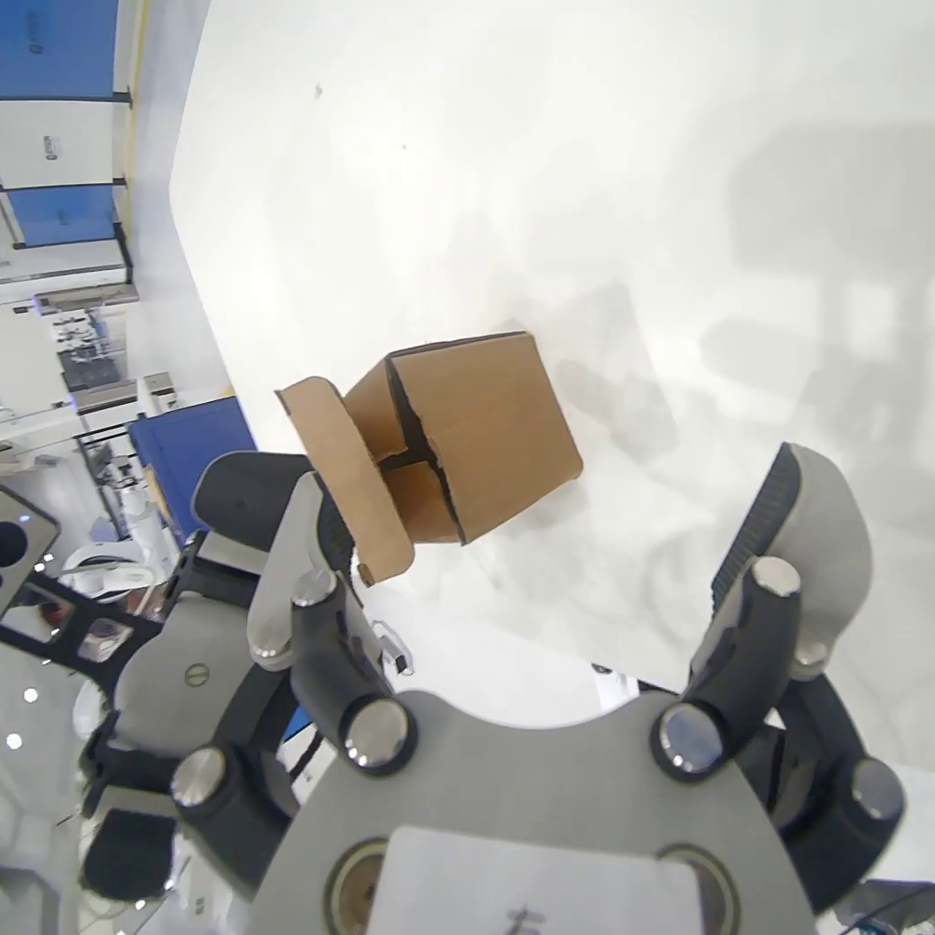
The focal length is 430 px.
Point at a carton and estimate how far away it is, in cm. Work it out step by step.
Position in the image: (480, 423)
Opposite edges: (398, 351), (482, 535)
Size in the image = √((482 - 398)² + (535 - 351)²) = 202 px
Physical size ≈ 7.8 cm
Depth = focal length × physical size / size in the image = 430 × 7.8 / 202 = 16.6 cm
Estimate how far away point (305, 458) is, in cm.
17.4
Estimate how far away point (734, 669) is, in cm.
6.7
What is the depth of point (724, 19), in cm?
12.5
